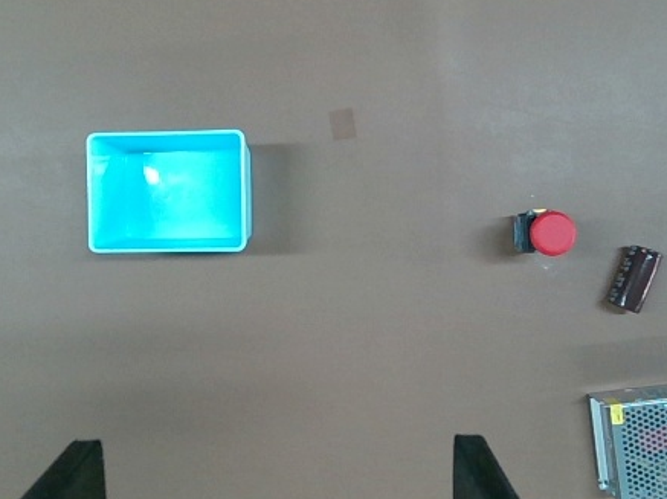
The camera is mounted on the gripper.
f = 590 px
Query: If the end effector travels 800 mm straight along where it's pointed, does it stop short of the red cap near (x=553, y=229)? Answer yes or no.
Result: no
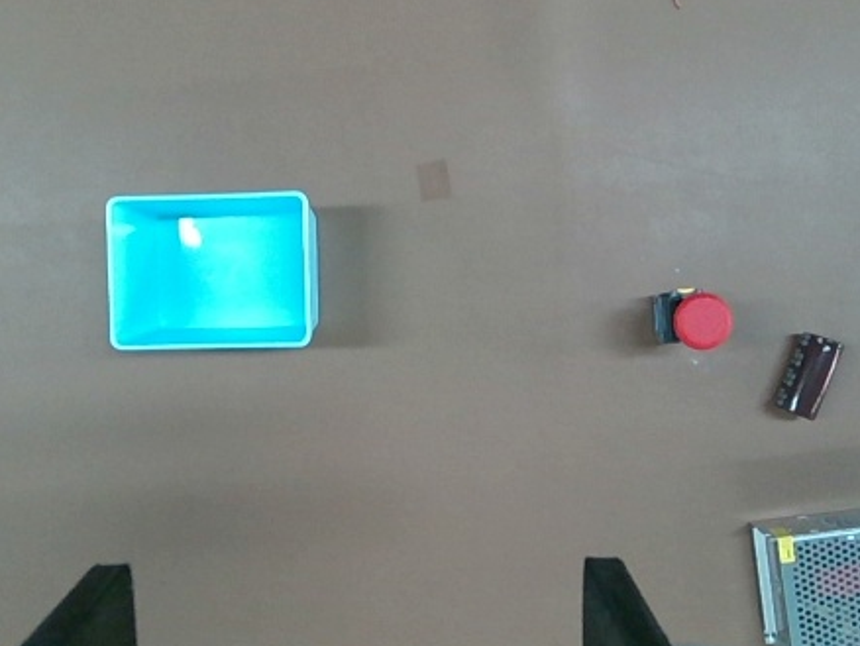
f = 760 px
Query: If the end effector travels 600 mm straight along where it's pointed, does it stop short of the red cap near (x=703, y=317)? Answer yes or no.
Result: no
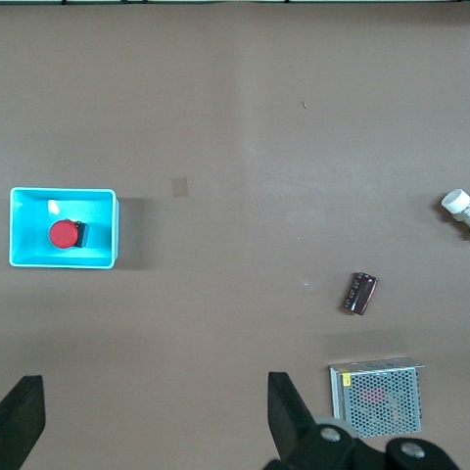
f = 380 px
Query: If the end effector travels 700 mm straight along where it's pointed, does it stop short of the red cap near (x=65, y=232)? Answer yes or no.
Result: no
